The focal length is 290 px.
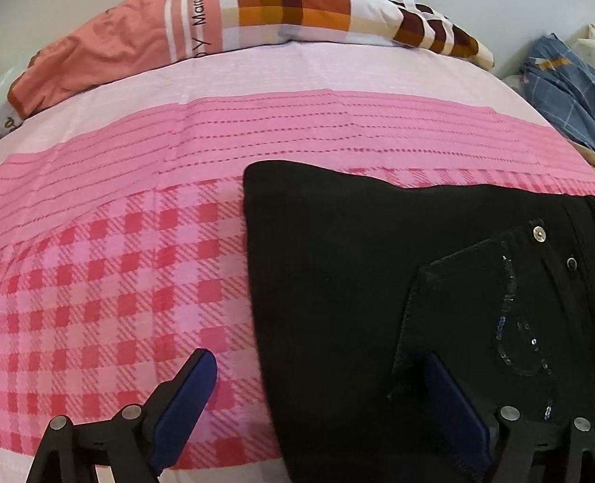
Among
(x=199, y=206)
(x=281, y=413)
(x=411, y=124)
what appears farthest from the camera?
(x=411, y=124)

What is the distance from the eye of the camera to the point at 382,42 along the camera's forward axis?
15.77 inches

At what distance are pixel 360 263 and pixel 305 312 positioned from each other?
0.100ft

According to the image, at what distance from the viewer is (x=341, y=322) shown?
108mm

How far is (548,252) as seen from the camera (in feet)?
0.39

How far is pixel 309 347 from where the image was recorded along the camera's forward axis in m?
0.10

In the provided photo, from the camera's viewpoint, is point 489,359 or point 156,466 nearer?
point 156,466

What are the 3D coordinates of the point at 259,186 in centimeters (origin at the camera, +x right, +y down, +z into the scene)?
(-1.9, -2.7, 13.9)

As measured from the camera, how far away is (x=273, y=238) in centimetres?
12.7

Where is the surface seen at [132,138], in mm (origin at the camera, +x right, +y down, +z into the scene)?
(-147, -95, 218)

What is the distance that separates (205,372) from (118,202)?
5.44 inches

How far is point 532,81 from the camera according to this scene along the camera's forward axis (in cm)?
50.8

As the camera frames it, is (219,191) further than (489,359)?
Yes

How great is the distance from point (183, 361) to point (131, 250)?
7.6 cm

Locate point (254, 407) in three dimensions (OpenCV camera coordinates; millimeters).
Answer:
(-21, 73, 113)

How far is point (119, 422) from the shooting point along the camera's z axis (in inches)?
2.37

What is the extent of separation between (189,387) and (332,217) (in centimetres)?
9.0

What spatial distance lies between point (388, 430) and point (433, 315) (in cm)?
5.1

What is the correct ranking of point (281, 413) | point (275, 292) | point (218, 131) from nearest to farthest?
point (281, 413) → point (275, 292) → point (218, 131)

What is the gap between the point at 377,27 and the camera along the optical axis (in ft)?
1.21

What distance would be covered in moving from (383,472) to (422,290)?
0.08 meters

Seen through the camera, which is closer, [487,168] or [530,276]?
[530,276]

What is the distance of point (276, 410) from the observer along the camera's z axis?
0.321ft
